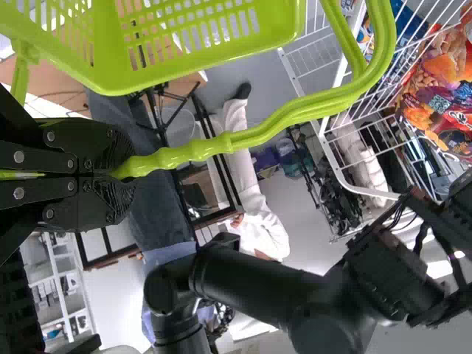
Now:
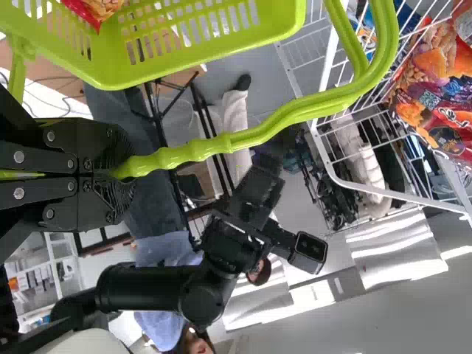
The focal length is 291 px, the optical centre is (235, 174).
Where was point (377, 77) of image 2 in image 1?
moved
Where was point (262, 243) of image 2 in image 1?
moved
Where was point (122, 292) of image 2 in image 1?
moved
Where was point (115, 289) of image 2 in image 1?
moved
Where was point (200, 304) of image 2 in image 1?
moved
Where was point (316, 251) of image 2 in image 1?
moved
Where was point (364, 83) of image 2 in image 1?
moved
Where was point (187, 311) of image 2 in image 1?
moved
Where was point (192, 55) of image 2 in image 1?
moved
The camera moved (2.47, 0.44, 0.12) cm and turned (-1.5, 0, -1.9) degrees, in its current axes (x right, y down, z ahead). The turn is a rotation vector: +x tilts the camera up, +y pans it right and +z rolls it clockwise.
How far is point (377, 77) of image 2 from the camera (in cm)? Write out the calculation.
In image 1: it moved, so can't triangulate
Depth by eye ≈ 16.5 cm
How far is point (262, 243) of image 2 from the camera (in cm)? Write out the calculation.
In image 1: it moved, so can't triangulate
Depth by eye ≈ 37.1 cm
